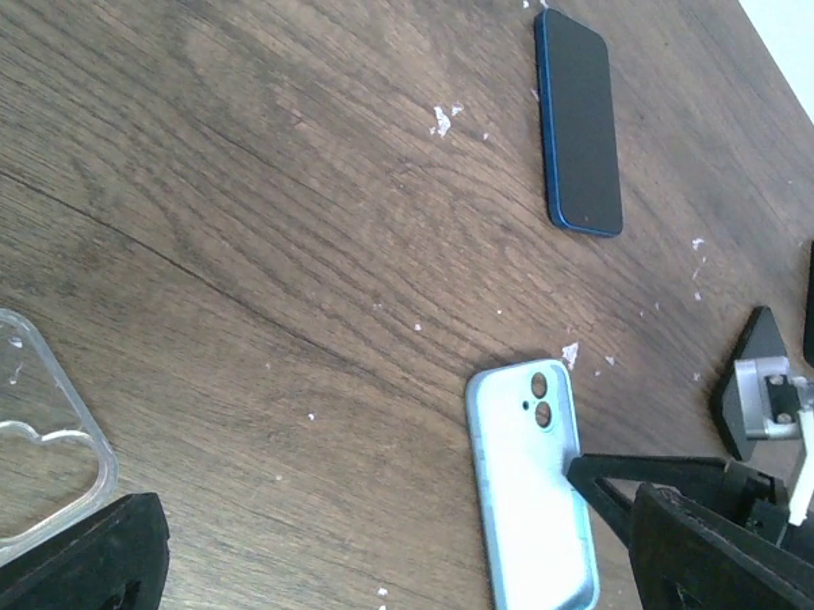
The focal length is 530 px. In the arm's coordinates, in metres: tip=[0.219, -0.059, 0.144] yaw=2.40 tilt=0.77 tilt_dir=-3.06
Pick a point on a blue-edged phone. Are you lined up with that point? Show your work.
Blue-edged phone: at (578, 122)
Where the gripper would land if lowered vertically: (206, 448)
Offset right in the image ≈ 0.229 m
Offset up in the image ≈ 0.195 m
Image right, in the arm's axes = (cos(yaw), sin(yaw)) = (cos(2.40), sin(2.40)) = (-0.737, 0.675)
Image up, in the arm's axes = (-sin(yaw), cos(yaw)) = (-0.675, -0.737)
Move = offset right * image right + offset up * image up = 0.229 * (-0.737, 0.675) + 0.195 * (-0.675, -0.737) = (-0.300, 0.011) m
New position = tip + move = (0.219, -0.059) + (-0.300, 0.011) = (-0.081, -0.048) m
Distance to move = sqrt((-0.300)^2 + 0.011^2) = 0.300 m
Lined up (within 0.02 m)? 0.300 >= 0.02, so no
